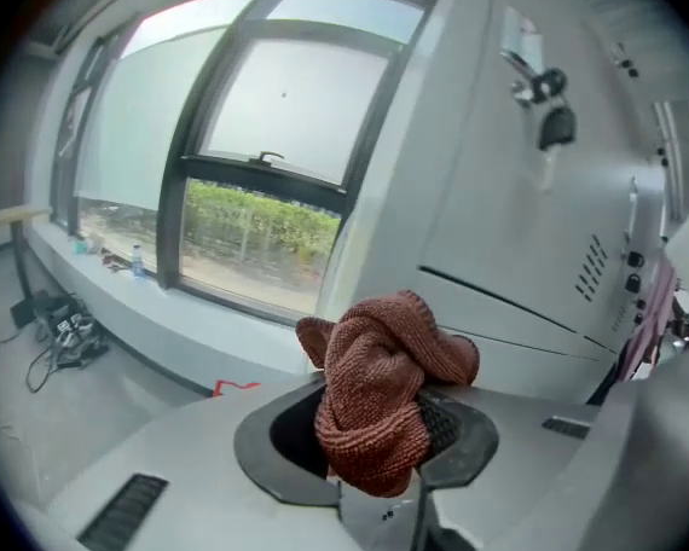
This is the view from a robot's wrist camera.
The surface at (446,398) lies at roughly sixty-four millimetres from the camera.
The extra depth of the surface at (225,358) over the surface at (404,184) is four hundred eighty-four millimetres.
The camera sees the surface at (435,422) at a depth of sixty-one millimetres.
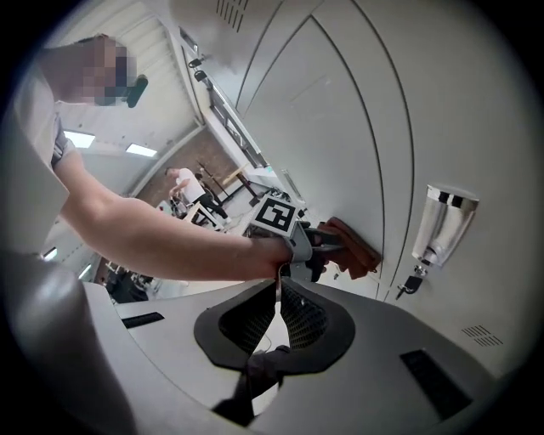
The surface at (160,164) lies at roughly two thousand seven hundred nine millimetres from the camera.
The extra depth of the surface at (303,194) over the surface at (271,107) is one hundred forty-eight millimetres.
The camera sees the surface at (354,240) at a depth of two hundred five millimetres.
